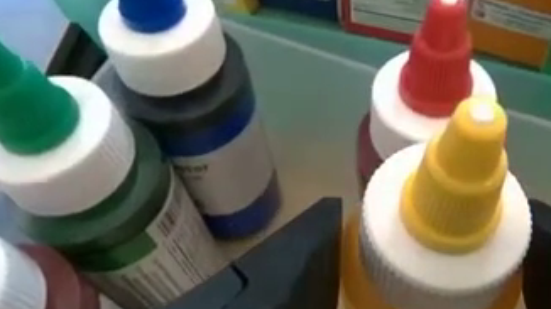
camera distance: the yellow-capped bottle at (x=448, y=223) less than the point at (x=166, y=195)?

yes

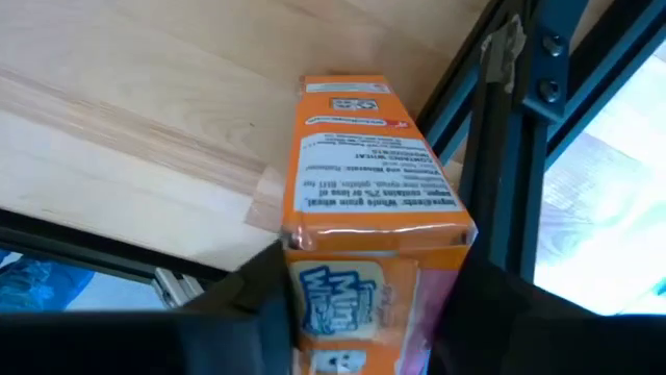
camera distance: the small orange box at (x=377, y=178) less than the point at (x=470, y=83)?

yes

